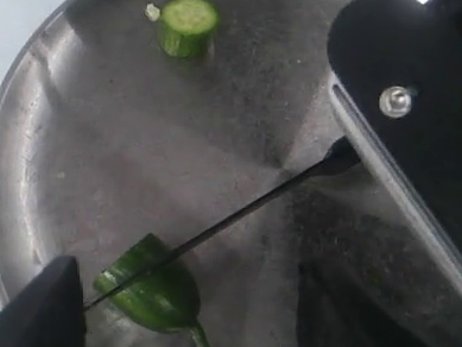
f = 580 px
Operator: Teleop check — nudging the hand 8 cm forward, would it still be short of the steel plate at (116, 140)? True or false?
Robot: True
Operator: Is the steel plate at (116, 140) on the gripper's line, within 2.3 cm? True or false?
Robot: False
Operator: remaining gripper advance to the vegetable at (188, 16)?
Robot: Approx. 18.8 cm
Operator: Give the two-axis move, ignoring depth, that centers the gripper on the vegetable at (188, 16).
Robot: 0.0 cm to the left and 3.0 cm up
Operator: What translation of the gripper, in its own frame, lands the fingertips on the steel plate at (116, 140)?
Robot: 3.3 cm to the left, 2.1 cm down and 15.1 cm forward
